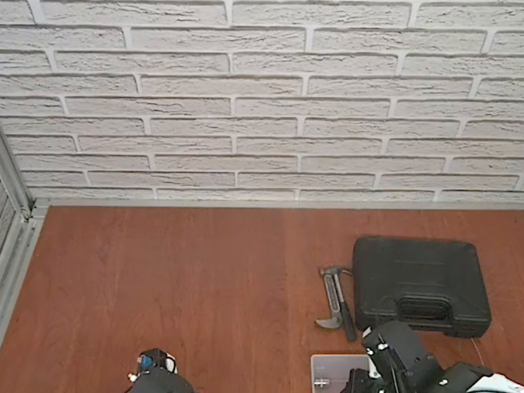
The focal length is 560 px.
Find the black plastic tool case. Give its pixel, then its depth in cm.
(401, 284), 103.8 cm
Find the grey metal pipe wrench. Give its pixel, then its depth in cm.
(341, 318), 103.8 cm
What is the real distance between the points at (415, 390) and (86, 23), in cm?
78.5
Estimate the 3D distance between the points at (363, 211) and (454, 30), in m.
0.410
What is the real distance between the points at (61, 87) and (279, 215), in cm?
49.8
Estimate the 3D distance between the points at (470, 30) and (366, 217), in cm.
41.5
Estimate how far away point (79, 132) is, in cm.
112.9
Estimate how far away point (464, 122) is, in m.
1.108
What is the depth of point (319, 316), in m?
1.044
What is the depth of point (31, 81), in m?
1.038
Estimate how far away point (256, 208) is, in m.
1.254
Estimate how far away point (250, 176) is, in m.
1.215
